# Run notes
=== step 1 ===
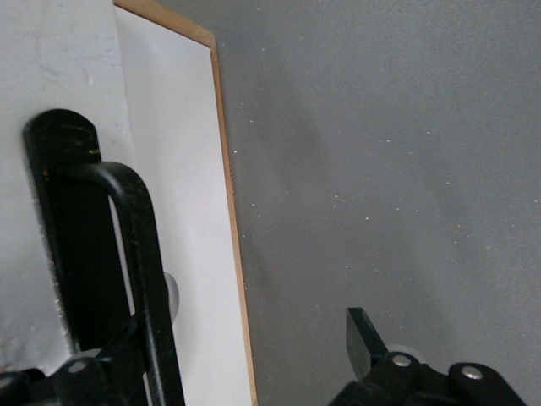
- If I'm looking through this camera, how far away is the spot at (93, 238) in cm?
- 13.9 cm.
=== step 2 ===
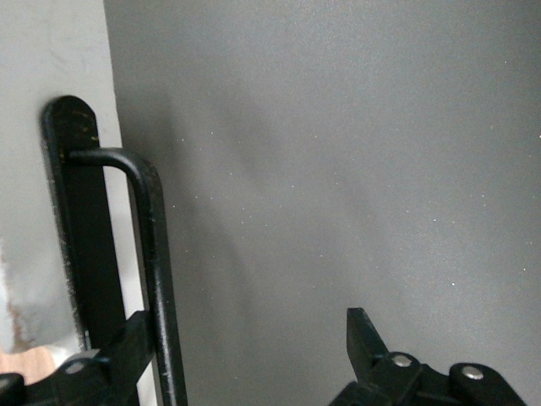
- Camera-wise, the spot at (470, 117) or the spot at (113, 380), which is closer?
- The spot at (113, 380).
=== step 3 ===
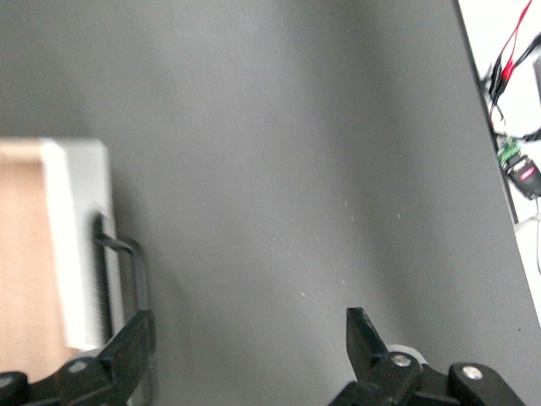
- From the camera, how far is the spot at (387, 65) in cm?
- 40.0 cm.
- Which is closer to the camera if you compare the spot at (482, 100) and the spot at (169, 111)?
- The spot at (169, 111).
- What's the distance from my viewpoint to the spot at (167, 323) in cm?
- 42.8 cm.
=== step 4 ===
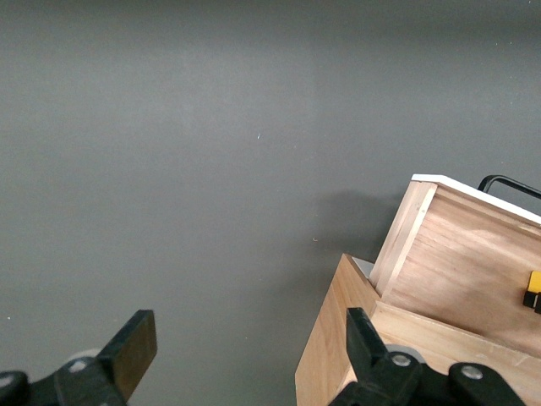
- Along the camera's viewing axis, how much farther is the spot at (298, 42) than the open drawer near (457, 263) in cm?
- 7.3 cm.
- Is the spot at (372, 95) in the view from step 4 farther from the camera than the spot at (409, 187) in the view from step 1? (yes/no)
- Yes.
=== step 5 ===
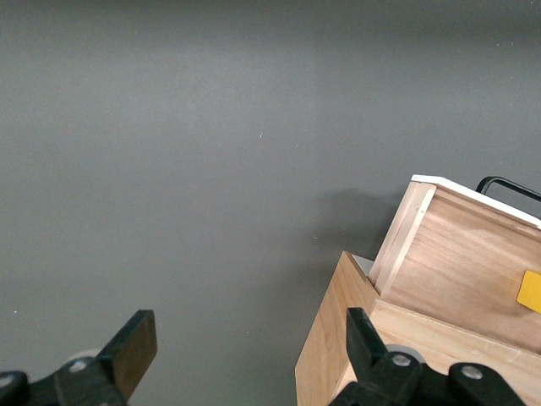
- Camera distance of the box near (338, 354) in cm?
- 44.8 cm.
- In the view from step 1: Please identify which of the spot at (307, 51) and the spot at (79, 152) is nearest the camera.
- The spot at (79, 152).
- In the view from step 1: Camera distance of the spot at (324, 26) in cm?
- 23.1 cm.
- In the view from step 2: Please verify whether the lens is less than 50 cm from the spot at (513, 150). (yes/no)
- Yes.
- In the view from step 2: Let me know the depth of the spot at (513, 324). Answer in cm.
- 28.7 cm.
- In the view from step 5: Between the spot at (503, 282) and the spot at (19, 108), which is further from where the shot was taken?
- The spot at (19, 108).
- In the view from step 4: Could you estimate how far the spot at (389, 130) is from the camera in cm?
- 55.2 cm.
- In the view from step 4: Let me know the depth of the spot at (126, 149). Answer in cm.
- 56.3 cm.
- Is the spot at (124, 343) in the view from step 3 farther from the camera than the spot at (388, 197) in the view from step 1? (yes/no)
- No.
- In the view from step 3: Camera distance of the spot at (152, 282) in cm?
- 41.5 cm.
